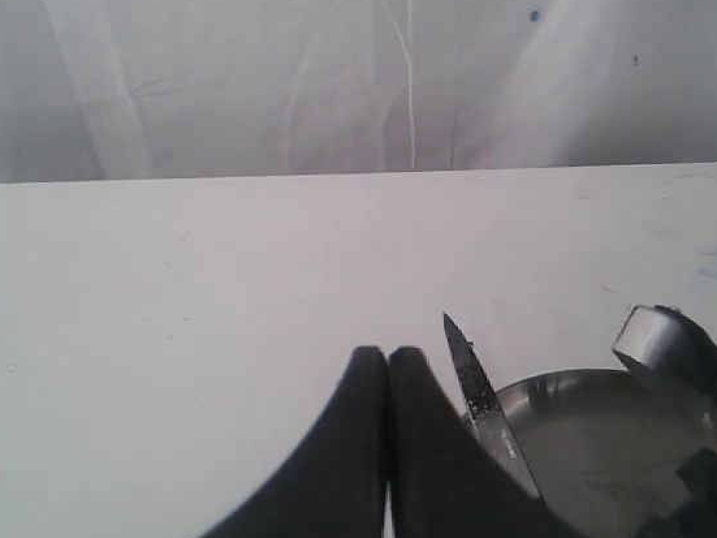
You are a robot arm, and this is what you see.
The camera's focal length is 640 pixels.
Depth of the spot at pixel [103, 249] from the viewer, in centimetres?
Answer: 62.0
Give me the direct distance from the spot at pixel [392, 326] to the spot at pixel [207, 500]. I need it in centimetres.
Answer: 19.2
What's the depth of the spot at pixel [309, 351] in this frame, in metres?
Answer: 0.497
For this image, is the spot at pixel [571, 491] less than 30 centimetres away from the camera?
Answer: No.
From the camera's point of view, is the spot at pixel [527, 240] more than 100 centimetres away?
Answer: No.
